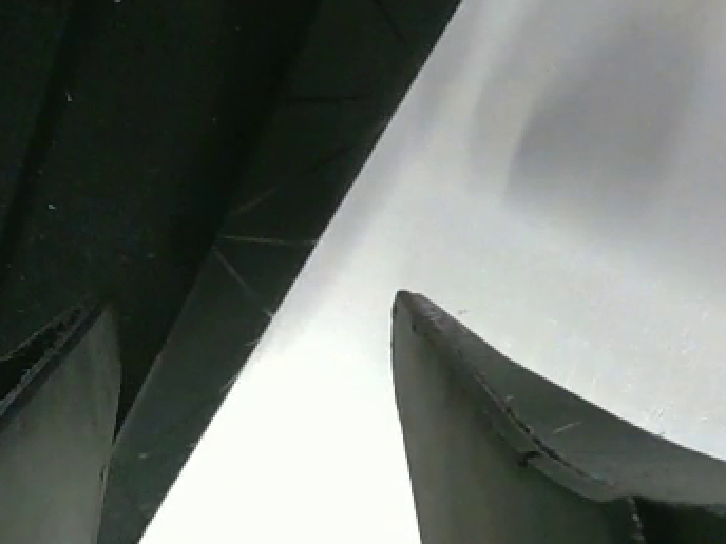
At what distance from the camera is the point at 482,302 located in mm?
172

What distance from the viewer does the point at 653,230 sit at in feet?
0.49

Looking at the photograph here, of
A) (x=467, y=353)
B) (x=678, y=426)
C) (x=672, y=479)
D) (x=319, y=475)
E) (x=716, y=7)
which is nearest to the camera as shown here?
(x=672, y=479)

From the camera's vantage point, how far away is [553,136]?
0.16 meters

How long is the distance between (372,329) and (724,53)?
9.1 cm

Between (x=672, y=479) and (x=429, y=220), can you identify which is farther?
(x=429, y=220)

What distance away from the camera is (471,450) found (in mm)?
99

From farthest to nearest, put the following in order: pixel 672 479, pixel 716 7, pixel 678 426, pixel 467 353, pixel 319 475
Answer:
pixel 319 475 → pixel 678 426 → pixel 716 7 → pixel 467 353 → pixel 672 479

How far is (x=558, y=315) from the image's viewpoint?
16.4 cm

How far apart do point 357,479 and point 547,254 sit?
7.6 cm

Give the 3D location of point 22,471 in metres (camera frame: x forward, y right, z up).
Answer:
(0.089, -0.038, -0.022)

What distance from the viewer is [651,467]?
77mm

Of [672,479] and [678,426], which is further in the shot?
[678,426]

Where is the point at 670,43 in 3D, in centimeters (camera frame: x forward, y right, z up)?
(14.1, 5.0, 3.8)

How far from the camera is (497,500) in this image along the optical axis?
0.09 metres

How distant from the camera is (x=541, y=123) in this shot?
156mm

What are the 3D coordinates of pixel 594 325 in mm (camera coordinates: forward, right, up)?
(160, 42, -10)

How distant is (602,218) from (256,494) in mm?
123

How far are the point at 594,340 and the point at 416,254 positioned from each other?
40 millimetres

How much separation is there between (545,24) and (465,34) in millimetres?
16

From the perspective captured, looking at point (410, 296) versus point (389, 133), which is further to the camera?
point (389, 133)

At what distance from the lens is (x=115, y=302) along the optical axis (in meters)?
0.14
